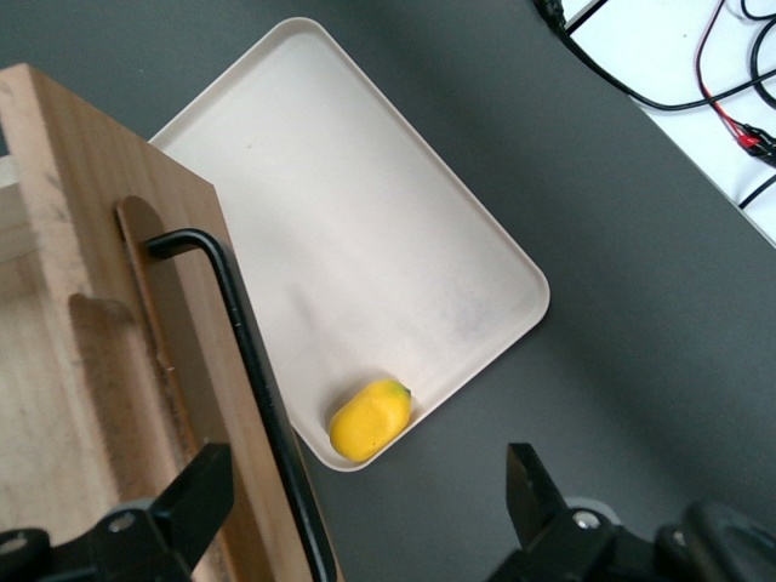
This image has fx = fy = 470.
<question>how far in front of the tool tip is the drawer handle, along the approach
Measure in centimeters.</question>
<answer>4.1 cm forward.</answer>
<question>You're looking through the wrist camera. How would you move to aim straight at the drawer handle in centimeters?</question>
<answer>Roughly 7.9 cm left and 6.8 cm up.</answer>
